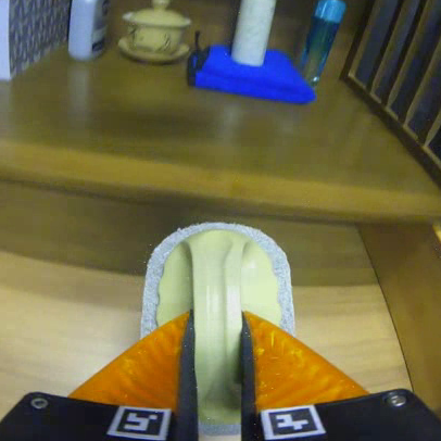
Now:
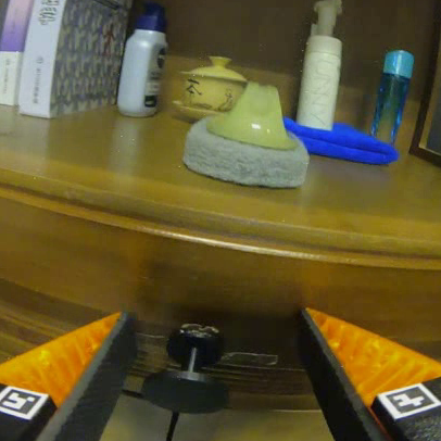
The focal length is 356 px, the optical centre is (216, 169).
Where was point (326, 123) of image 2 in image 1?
[257, 58]
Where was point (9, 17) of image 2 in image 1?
out of view
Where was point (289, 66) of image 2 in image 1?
[228, 0]
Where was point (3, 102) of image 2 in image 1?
out of view
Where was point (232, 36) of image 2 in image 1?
out of view
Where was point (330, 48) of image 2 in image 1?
out of view
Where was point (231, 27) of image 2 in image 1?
out of view
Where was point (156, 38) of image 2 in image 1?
out of view
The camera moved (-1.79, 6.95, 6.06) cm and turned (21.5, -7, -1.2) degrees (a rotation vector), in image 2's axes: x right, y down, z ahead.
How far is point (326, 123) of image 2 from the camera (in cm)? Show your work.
Match in image 1: (257, 58)
Lens distortion: too large to triangulate
Estimated depth ≈ 38.9 cm
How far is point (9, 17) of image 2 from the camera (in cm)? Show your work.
Match in image 1: out of view, so can't triangulate
Estimated depth ≈ 29.5 cm
